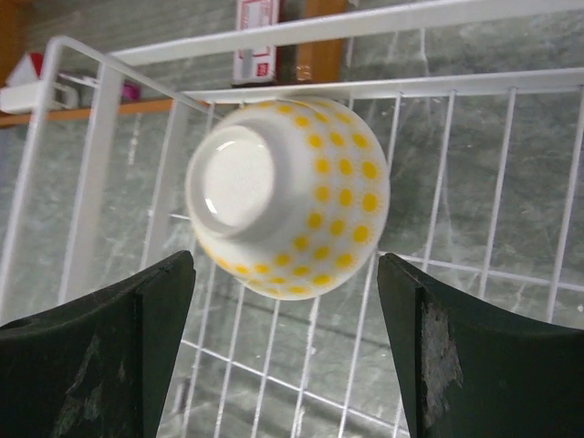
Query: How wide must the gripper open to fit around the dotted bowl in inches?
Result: 4.1 inches
